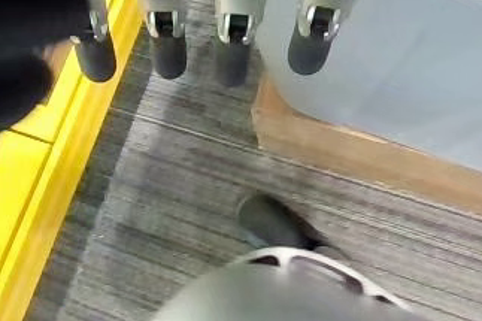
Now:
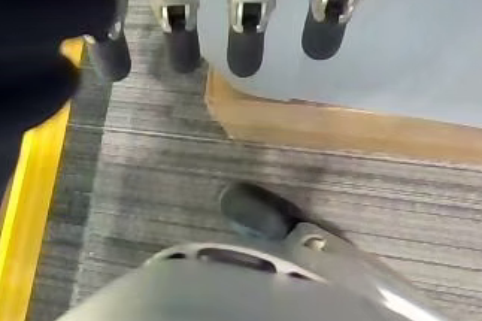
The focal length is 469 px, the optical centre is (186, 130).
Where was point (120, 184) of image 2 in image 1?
[141, 173]
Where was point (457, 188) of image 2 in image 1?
[478, 241]
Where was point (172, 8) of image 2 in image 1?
moved
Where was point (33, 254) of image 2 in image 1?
[51, 228]
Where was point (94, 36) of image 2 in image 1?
on the gripper
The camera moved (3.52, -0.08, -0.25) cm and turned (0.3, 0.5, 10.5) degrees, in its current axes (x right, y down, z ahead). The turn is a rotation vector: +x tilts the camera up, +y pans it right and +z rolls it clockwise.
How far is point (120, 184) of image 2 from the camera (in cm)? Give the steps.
Match in image 1: (141, 173)
Lens distortion: small
With the camera's turn undone = (141, 173) rotated by (-0.3, -0.5, -10.5) degrees = (146, 183)
Parallax in x = 146 − 120 = 26 px
Pixels from centre = 146 − 186 = -40 px
Depth = (focal length × move right − pixels from centre × move ahead) / parallax = (469 × 3.52 − (-40) × (-0.25)) / 26 = (1650.88 − 10) / 26 = 1640.88 / 26 = 63.1 cm
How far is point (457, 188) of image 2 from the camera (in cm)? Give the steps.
Match in image 1: (478, 241)
Lens distortion: small
With the camera's turn undone = (478, 241) rotated by (-0.3, -0.5, -10.5) degrees = (488, 188)
Parallax in x = 488 − 457 = 31 px
Pixels from centre = 488 − 186 = 302 px
Depth = (focal length × move right − pixels from centre × move ahead) / parallax = (469 × 3.52 − 302 × (-0.25)) / 31 = (1650.88 − (-75.5)) / 31 = 1726.38 / 31 = 55.7 cm
